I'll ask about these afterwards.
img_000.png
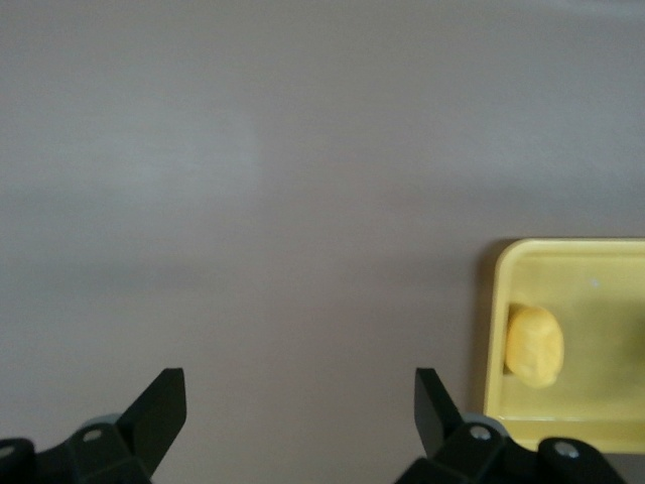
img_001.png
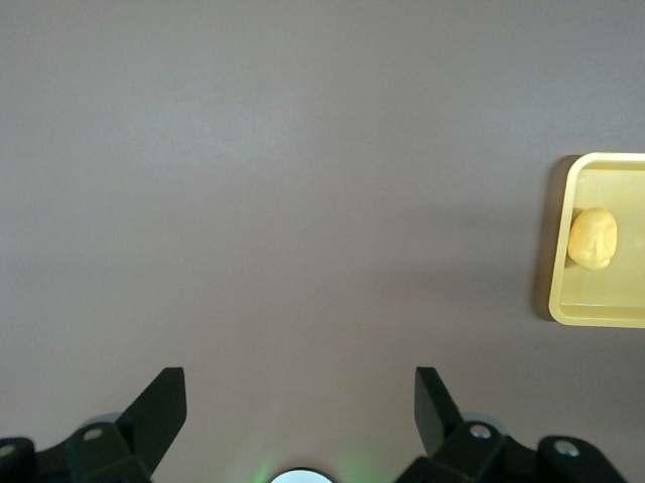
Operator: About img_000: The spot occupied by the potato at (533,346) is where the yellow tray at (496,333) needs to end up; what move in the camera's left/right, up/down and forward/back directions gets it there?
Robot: right by 29 millimetres, down by 8 millimetres, back by 30 millimetres
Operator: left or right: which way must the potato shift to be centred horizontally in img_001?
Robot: left
